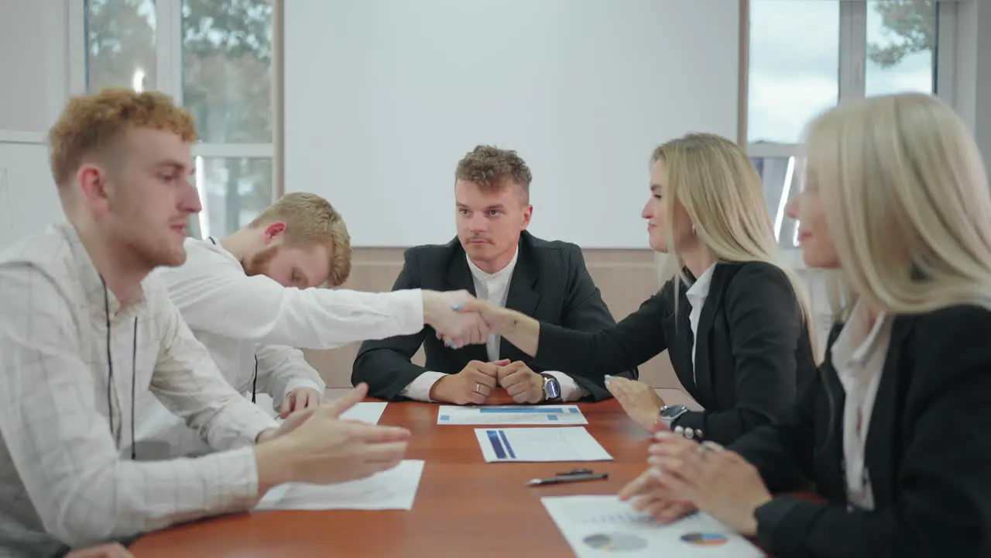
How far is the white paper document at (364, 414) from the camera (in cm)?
209.8
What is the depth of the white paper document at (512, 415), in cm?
204.9
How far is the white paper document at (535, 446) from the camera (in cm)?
165.2
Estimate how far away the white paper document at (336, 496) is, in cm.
128.5
